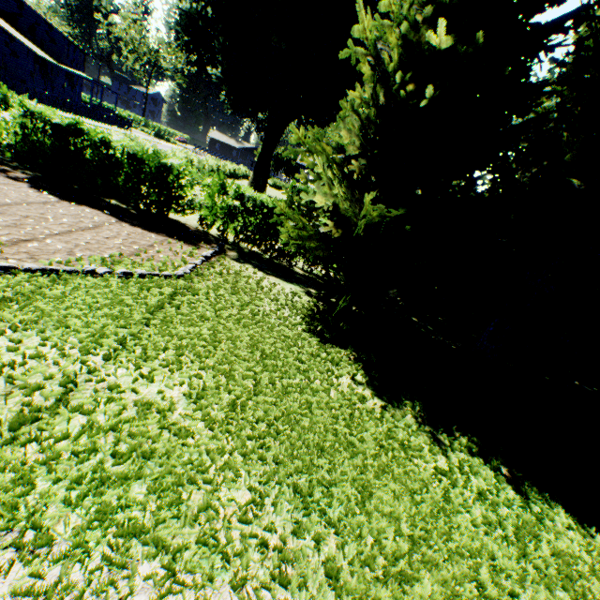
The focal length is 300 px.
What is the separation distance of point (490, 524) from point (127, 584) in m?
3.54

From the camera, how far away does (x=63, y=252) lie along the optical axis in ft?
17.2

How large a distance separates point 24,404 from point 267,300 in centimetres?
437

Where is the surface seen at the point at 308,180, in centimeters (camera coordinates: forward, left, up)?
(693, -21, 276)

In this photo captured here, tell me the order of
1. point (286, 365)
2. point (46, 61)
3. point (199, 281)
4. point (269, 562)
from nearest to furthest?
1. point (269, 562)
2. point (286, 365)
3. point (199, 281)
4. point (46, 61)

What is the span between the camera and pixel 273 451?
3.08m

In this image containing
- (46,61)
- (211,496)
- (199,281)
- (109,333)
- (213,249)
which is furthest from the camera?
(46,61)

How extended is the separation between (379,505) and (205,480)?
66.0 inches

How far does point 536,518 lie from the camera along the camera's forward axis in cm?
362

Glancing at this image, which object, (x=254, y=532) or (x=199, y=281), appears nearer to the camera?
(x=254, y=532)

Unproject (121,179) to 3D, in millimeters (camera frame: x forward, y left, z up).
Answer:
(9438, 5618, 3790)

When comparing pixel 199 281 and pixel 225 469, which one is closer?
pixel 225 469

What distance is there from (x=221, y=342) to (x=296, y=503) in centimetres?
246

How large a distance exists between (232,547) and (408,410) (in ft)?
10.9

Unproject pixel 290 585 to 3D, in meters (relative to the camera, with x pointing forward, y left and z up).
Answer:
(2.16, 0.07, -2.05)

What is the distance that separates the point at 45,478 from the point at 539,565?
455 centimetres

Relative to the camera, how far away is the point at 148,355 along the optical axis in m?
3.68

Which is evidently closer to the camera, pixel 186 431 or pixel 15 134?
pixel 186 431

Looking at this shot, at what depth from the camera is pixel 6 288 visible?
12.5 ft

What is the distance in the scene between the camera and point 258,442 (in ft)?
10.2

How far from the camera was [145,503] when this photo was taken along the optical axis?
7.36 ft

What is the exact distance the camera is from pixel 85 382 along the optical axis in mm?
3049

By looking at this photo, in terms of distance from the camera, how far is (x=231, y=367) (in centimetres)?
394
